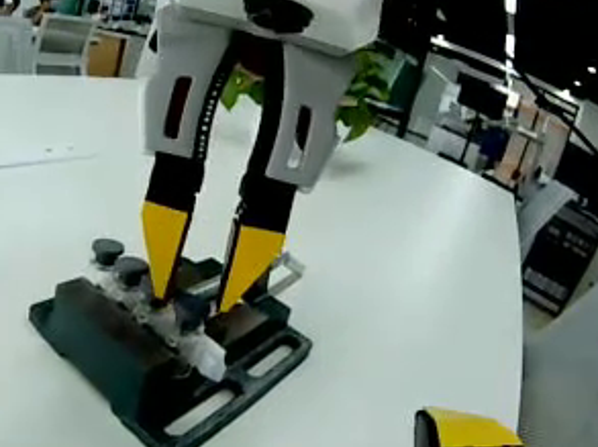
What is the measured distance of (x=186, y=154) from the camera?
0.179m

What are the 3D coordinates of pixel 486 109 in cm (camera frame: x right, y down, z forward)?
(187.1, -107.2, 380.5)

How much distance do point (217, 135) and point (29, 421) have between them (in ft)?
2.367

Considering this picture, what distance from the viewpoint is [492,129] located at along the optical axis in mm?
4084

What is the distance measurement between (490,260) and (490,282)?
0.375 feet

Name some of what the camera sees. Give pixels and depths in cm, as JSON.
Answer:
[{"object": "vise", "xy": [168, 354], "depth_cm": 19.0}]

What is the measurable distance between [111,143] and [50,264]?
36.0cm

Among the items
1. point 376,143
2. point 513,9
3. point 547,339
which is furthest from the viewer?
point 513,9

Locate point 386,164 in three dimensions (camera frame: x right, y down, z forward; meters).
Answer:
(0.245, -0.160, 1.164)

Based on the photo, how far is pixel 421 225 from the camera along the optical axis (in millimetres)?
716

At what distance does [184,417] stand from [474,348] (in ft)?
1.013

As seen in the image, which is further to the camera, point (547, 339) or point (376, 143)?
point (376, 143)

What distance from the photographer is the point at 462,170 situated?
62.65 inches

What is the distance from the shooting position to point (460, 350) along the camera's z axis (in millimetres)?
387

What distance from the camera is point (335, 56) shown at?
179 millimetres

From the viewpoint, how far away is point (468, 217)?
927 mm

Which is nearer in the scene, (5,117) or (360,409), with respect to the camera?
(360,409)

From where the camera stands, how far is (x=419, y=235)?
0.661m
